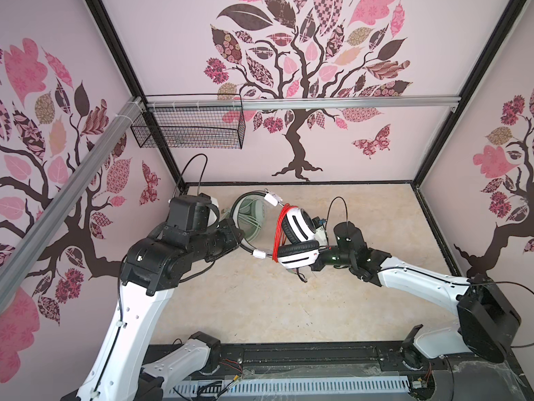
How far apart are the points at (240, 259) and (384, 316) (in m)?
0.555
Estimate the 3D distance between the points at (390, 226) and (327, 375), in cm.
63.9
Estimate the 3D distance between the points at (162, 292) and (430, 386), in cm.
80.9
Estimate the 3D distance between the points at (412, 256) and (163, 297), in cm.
91.7
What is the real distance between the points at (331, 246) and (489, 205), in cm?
58.2
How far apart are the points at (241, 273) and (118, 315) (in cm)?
59.0
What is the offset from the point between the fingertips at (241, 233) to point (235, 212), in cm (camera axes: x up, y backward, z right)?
5.3, 2.7, -0.9
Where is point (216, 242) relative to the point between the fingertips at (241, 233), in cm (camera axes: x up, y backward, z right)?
-0.4, 13.1, -2.7
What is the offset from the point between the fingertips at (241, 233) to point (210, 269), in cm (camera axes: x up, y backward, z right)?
-6.3, 12.0, -4.2
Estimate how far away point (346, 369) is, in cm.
74.3
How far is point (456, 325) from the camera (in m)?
0.528
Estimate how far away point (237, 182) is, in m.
1.264
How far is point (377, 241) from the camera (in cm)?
102.2
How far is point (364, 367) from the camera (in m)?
0.743
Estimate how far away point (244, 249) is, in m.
0.602
